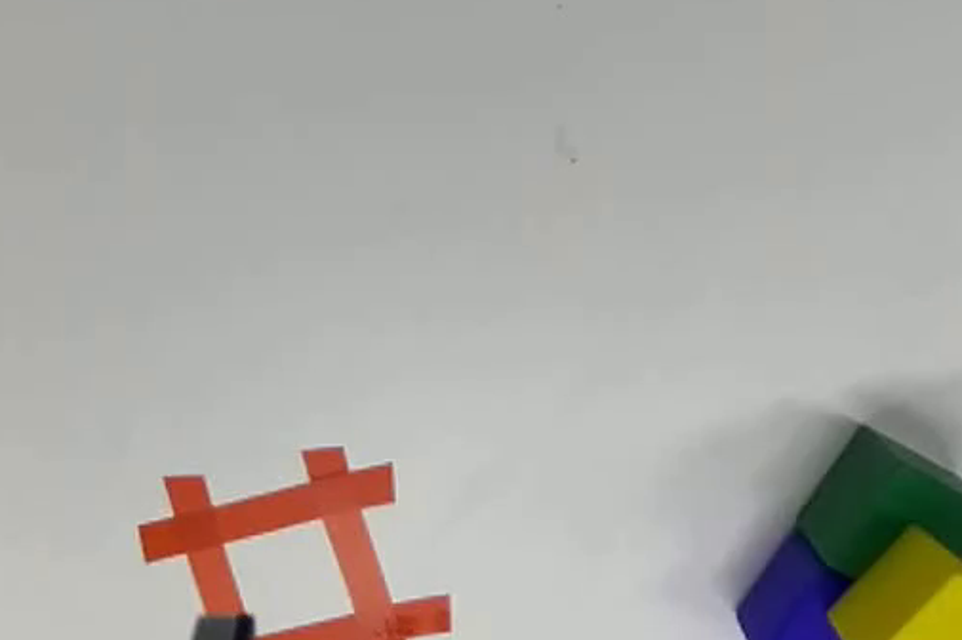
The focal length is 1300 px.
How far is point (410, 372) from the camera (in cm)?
55.4
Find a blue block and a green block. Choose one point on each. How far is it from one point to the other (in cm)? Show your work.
Blue block: pixel (789, 631), depth ~ 52.6 cm
Green block: pixel (881, 492), depth ~ 50.4 cm
Gap across the image ~ 6.3 cm
Depth gap = 52.6 - 50.4 = 2.2 cm
Total distance = sqrt(gap across the image**2 + depth gap**2) = sqrt(6.3**2 + 2.2**2) = 6.7 cm
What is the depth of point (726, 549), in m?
0.572
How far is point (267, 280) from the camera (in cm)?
54.5
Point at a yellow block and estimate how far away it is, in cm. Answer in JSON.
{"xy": [915, 612], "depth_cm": 46.7}
